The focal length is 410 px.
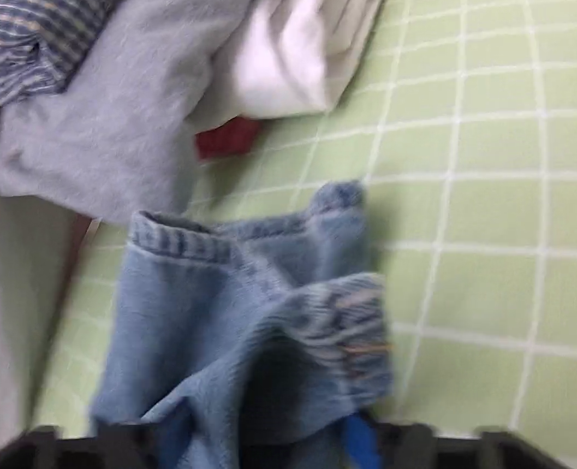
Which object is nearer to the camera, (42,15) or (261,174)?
(42,15)

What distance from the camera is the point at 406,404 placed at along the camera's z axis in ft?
0.49

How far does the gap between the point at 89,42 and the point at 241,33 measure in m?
0.10

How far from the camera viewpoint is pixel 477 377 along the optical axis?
0.456 ft

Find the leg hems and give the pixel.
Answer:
(253,253)

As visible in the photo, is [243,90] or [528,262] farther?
[243,90]

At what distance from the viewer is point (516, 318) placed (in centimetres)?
14.1

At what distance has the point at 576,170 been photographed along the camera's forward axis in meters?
0.15

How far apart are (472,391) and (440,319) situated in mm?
34

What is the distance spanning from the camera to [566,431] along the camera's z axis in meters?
0.11

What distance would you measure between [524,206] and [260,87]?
16.5 centimetres

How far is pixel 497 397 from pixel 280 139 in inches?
8.82

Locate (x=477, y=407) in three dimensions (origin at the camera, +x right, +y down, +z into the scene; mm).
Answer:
(74, 63, 133)

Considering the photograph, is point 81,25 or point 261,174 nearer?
point 81,25

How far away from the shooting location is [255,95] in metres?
0.25

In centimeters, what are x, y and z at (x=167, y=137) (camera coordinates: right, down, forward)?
(-6.9, -5.8, 22.3)

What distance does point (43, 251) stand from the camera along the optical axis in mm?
388

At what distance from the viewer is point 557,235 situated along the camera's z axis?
0.15 meters
